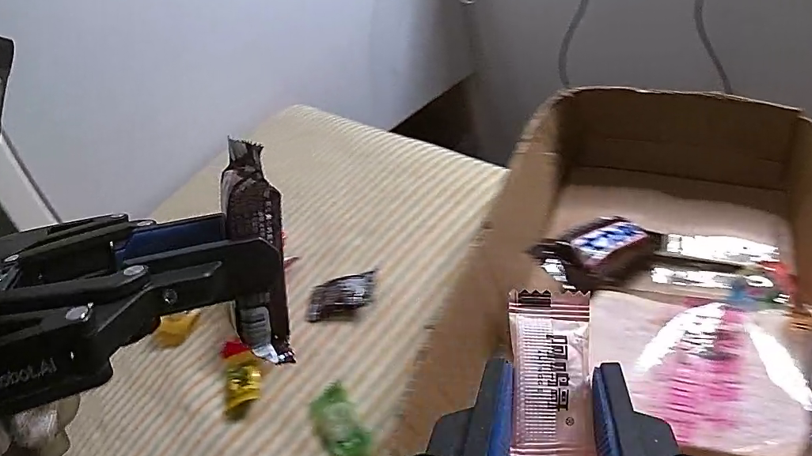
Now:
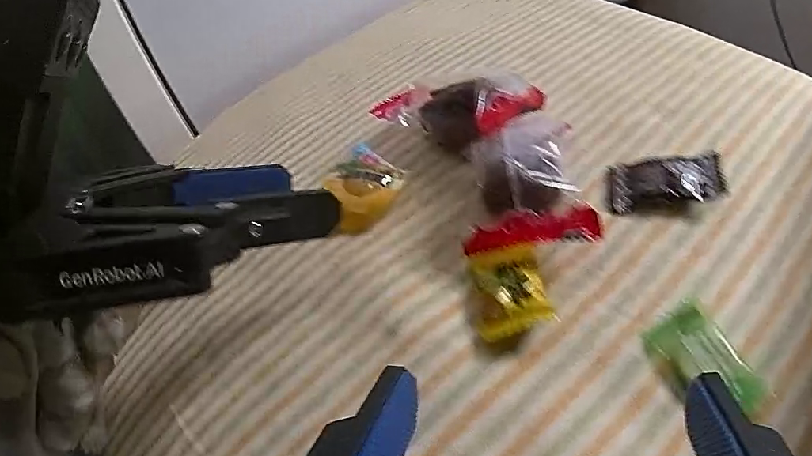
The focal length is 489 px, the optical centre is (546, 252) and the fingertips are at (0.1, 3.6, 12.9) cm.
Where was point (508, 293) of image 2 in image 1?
[237, 382]
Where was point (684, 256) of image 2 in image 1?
[344, 350]
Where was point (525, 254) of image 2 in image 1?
[253, 356]
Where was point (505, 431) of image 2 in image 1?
out of view
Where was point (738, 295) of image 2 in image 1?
[372, 377]
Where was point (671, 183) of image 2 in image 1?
[340, 297]
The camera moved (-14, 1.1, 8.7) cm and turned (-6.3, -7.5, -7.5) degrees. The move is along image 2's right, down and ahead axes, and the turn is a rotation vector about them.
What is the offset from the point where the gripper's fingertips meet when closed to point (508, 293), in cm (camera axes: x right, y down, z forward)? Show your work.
Match in image 1: (237, 382)
Lens distortion: too large to triangulate
Depth by eye ~ 17.6 cm
Right of the camera = (x - centre x) * depth / focal length = (508 - 546) * 17.6 / 489 = -1.4 cm
Down from the camera = (y - centre y) * depth / focal length = (293 - 252) * 17.6 / 489 = 1.5 cm
From the fingertips = (right, down, depth) - fingertips = (-1.4, 1.5, 17.6) - (0.1, 3.6, 12.9) = (-1.5, -2.1, 4.7) cm
Between the fingers? no
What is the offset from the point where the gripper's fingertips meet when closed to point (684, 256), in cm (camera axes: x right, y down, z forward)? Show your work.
Match in image 1: (344, 350)
Lens distortion: too large to triangulate
Depth by eye ~ 18.9 cm
Right of the camera ~ 5.5 cm
Down from the camera ~ 0.2 cm
From the fingertips = (right, down, depth) - fingertips = (5.5, 0.2, 18.9) - (0.1, 3.6, 12.9) = (5.4, -3.4, 6.0) cm
Between the fingers? no
